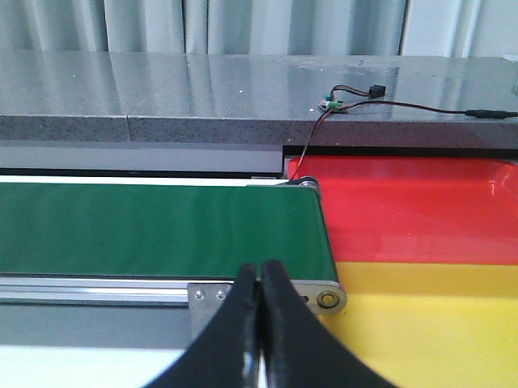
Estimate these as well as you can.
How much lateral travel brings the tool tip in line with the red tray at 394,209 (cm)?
Around 18 cm to the right.
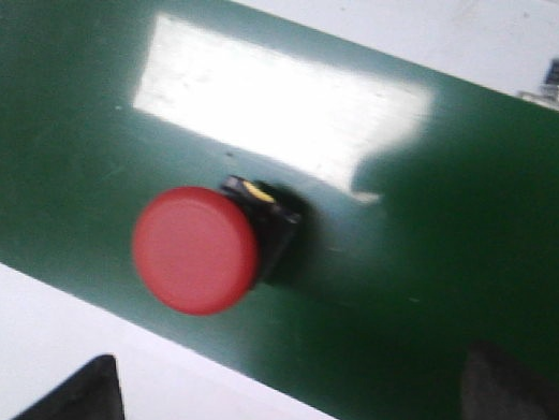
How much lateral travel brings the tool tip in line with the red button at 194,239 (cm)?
Around 3 cm to the left.
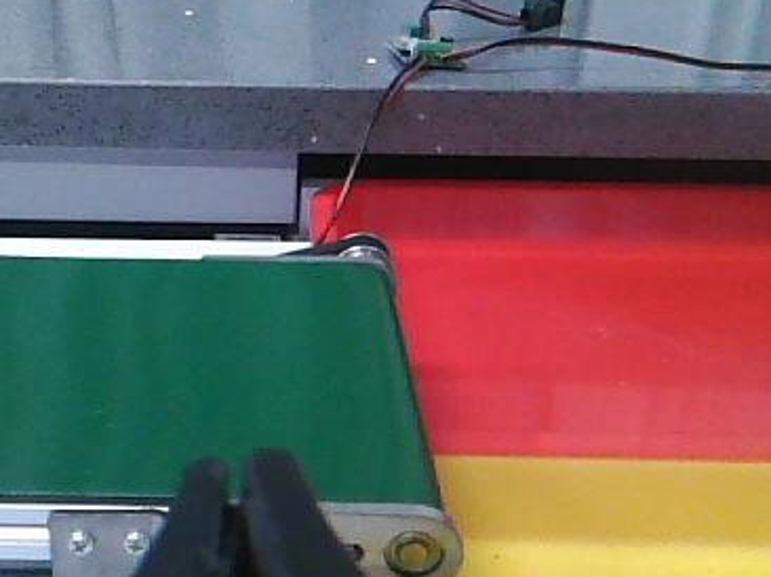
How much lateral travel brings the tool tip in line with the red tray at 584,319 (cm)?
Around 18 cm to the right.
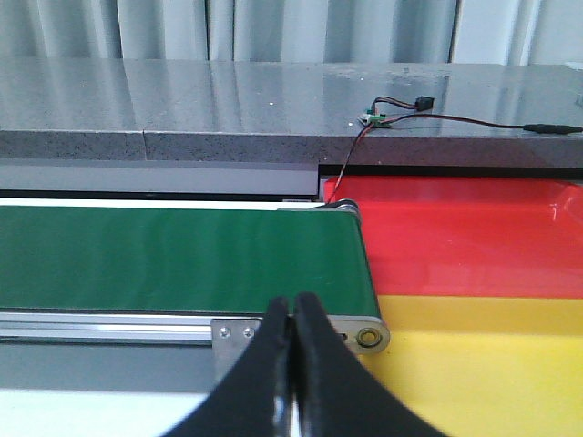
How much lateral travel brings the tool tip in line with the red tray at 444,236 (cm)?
Around 18 cm to the right.
